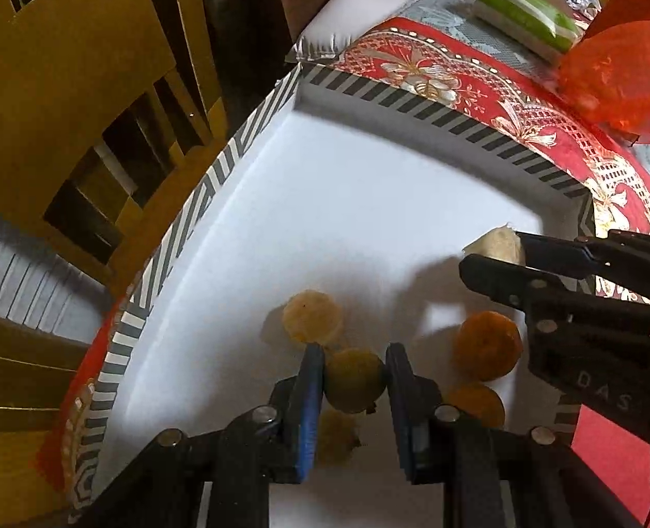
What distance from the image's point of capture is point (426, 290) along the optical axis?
0.551 feet

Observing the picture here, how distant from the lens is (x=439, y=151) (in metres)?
0.20

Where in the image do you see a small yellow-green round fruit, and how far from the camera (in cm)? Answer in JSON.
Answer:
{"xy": [355, 381], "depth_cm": 10.6}

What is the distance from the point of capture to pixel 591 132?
0.789 feet

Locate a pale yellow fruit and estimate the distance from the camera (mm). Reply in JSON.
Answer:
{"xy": [312, 316], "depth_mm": 144}

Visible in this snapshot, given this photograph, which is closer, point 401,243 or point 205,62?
point 401,243

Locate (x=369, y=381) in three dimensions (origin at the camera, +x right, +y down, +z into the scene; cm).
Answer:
(1.5, 4.2, 10.7)

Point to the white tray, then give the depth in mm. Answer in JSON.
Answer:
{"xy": [338, 192], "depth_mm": 187}

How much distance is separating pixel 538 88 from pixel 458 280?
0.915 ft

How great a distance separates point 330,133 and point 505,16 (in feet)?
1.18

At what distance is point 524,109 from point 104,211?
27.75 inches

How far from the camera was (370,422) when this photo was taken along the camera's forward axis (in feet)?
0.47

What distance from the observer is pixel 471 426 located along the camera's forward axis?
6.8 cm

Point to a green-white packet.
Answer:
(529,19)

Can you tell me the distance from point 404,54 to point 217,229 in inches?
9.39

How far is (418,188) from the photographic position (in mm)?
191

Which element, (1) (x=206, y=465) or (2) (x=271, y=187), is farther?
(2) (x=271, y=187)

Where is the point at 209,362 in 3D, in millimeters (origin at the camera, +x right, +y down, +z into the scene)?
(-60, 50, 150)

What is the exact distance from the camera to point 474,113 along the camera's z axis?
0.23m

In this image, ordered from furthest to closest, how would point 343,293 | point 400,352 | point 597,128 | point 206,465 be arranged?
point 597,128
point 343,293
point 400,352
point 206,465

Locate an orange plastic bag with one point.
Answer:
(628, 73)

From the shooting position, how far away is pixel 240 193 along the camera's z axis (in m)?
0.18
